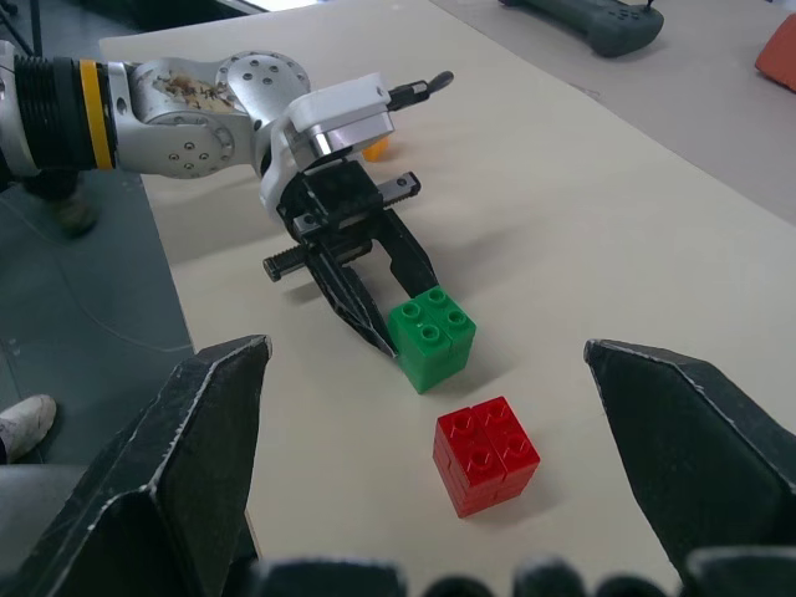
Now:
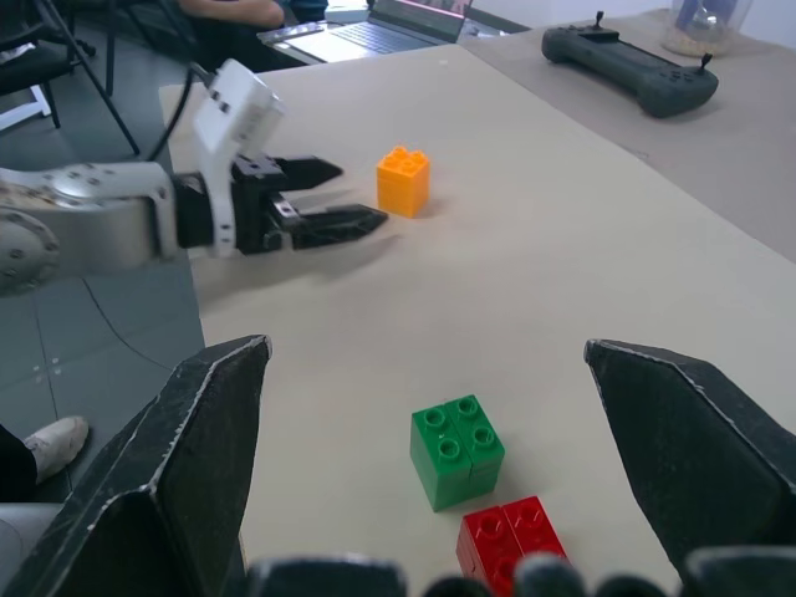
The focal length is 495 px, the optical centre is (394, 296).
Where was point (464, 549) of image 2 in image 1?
[441, 453]
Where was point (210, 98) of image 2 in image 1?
moved
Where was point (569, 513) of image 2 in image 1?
[534, 418]
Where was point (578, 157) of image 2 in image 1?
[533, 97]
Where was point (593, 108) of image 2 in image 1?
[546, 50]
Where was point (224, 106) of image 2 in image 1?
moved
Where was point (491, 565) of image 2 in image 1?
[466, 461]
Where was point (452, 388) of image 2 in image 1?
hidden
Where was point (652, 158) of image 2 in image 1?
[603, 96]
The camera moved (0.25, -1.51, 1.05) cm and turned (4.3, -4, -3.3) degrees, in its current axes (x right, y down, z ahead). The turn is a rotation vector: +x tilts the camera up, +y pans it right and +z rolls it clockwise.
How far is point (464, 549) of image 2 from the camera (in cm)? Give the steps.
Same point in image 1: (441, 453)
Lens distortion: small
With the camera's turn undone = (441, 453) rotated by (-4.3, 4, 3.3) degrees = (467, 500)
Disparity in y = 500 − 549 = -49 px
Pixels from centre = 500 − 296 = 204 px
Depth = (focal length × move down − pixels from centre × move ahead) ÷ disparity = (495 × (-1.51) − 204 × 1.05) ÷ (-49) = (-747.45 − 214.2) ÷ (-49) = -961.65 ÷ (-49) = 19.6 cm
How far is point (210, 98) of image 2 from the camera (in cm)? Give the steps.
Same point in image 1: it moved, so can't triangulate
Depth by eye ≈ 30.8 cm
